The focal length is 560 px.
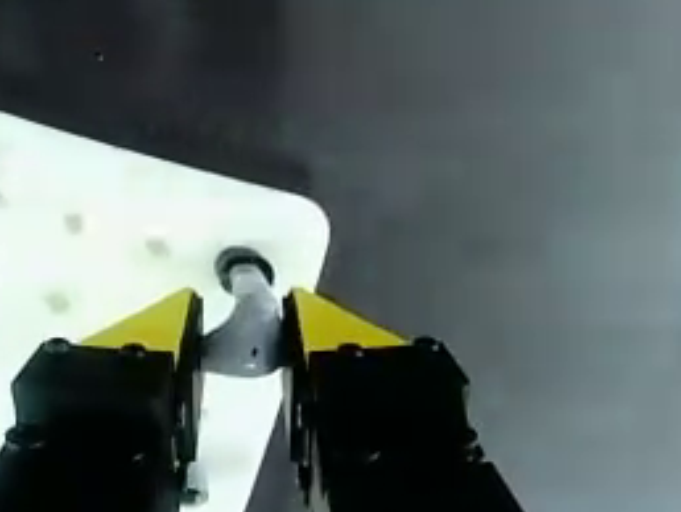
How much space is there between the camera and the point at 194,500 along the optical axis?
131mm

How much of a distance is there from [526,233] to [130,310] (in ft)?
0.384

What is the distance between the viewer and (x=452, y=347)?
0.167m

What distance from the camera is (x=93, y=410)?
0.086 meters

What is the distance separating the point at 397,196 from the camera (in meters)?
0.152

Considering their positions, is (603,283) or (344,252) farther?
(603,283)

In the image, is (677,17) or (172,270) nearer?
(172,270)

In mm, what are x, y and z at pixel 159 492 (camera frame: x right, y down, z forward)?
(-26, 38, 79)

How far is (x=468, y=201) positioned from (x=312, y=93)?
56mm

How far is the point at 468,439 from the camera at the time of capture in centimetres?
8.9

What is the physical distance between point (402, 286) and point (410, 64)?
0.202ft

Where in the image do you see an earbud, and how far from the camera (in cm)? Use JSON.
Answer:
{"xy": [236, 275], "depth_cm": 12.6}

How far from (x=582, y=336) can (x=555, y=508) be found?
0.078m

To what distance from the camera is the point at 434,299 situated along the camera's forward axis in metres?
0.162

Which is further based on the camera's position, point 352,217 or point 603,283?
point 603,283

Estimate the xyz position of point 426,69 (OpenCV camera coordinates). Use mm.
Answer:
(25, -51, 148)

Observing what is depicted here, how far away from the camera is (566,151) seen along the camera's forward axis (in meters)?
0.171

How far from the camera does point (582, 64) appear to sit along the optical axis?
168mm
